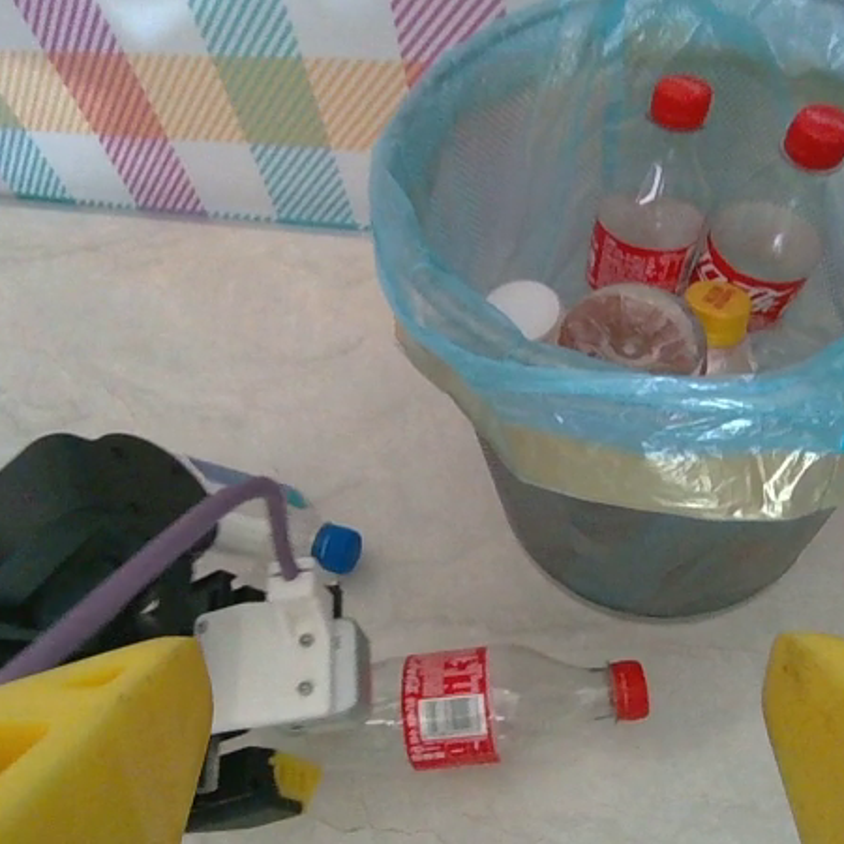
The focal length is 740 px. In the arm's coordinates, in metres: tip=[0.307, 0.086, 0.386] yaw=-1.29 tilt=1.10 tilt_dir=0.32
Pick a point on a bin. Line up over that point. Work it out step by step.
Bin: pixel (663, 496)
Where the gripper would land: below the picture
Error right in the picture ~ 0.048 m
Error up in the picture ~ 0.089 m
Picture right, in the arm's axes = (cos(yaw), sin(yaw)) = (cos(-1.29), sin(-1.29)) = (0.277, -0.961)
Picture up, in the arm's axes = (-sin(yaw), cos(yaw)) = (0.961, 0.277)
Move = error right * picture right + error up * picture up = 0.048 * (0.277, -0.961) + 0.089 * (0.961, 0.277) = (0.099, -0.021) m
Goal = tip + move = (0.307, 0.086) + (0.099, -0.021) = (0.406, 0.065) m
Length of the move = sqrt(0.099**2 + (-0.021)**2) = 0.101 m
Lined up to begin with (within 0.02 m)? 0.101 >= 0.02, so no
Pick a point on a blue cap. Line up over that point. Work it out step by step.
Blue cap: pixel (338, 544)
Where the gripper would land: below the picture
Error right in the picture ~ -0.124 m
Error up in the picture ~ 0.184 m
Picture right, in the arm's axes = (cos(yaw), sin(yaw)) = (cos(-1.29), sin(-1.29)) = (0.277, -0.961)
Picture up, in the arm's axes = (-sin(yaw), cos(yaw)) = (0.961, 0.277)
Move = error right * picture right + error up * picture up = -0.124 * (0.277, -0.961) + 0.184 * (0.961, 0.277) = (0.142, 0.170) m
Goal = tip + move = (0.307, 0.086) + (0.142, 0.170) = (0.449, 0.256) m
Length of the move = sqrt(0.142**2 + 0.170**2) = 0.222 m
Lined up to begin with (within 0.02 m)? 0.222 >= 0.02, so no
